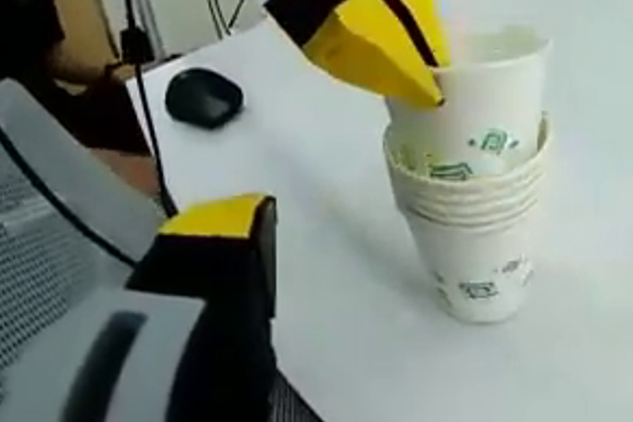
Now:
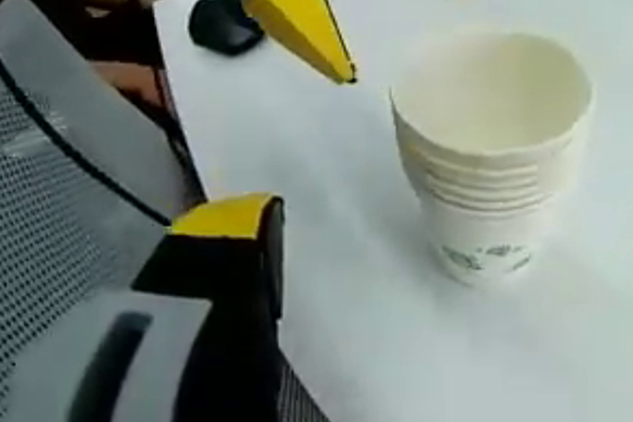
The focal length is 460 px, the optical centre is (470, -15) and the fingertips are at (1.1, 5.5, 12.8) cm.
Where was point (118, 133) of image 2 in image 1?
[116, 207]
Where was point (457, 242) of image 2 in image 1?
[453, 268]
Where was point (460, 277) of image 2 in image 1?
[458, 304]
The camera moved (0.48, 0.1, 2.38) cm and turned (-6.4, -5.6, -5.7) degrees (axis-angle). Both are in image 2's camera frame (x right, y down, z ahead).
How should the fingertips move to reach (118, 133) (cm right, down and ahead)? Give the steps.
In image 1: (116, 207)
Lens distortion: too large to triangulate
Depth: about 21.0 cm
Right of the camera: about -21.7 cm
Down from the camera: about 9.1 cm
From the fingertips = (right, down, depth) - fingertips = (-21.7, 9.1, 21.0) - (1.1, 5.5, 12.8) = (-22.8, 3.6, 8.2) cm
Between the fingers? no
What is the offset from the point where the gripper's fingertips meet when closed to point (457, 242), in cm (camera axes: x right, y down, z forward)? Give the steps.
In image 1: (453, 268)
Lens distortion: too large to triangulate
Depth: about 16.8 cm
Right of the camera: about -0.5 cm
Down from the camera: about 10.6 cm
From the fingertips = (right, down, depth) - fingertips = (-0.5, 10.6, 16.8) - (1.1, 5.5, 12.8) = (-1.6, 5.1, 4.0) cm
Between the fingers? no
